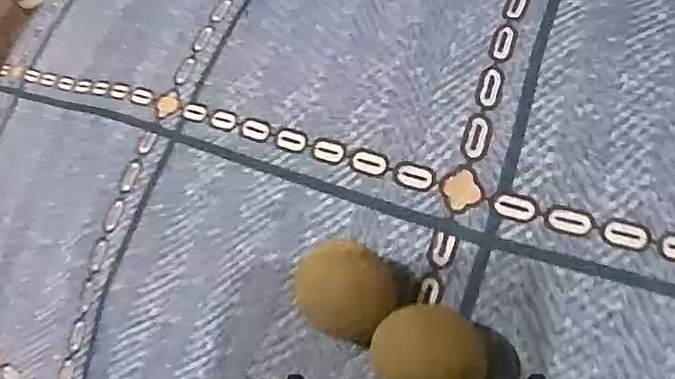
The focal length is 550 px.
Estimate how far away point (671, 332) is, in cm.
12.7
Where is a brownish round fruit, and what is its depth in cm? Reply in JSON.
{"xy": [429, 354], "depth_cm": 12.6}
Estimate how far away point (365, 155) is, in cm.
16.9
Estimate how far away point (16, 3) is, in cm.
75.8
